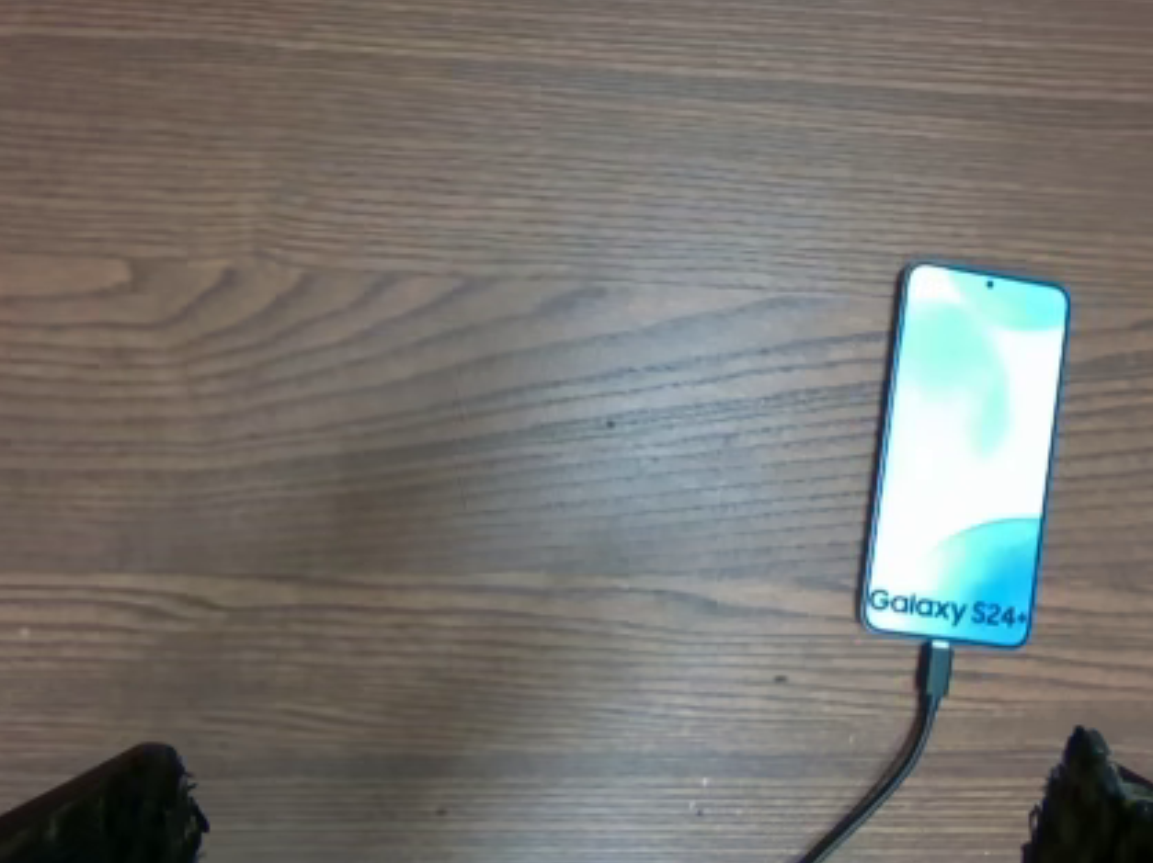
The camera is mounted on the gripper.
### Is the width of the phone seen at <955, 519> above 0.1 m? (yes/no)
No

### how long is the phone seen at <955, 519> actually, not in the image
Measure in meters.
Around 0.157 m

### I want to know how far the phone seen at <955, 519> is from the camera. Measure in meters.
Around 0.381 m

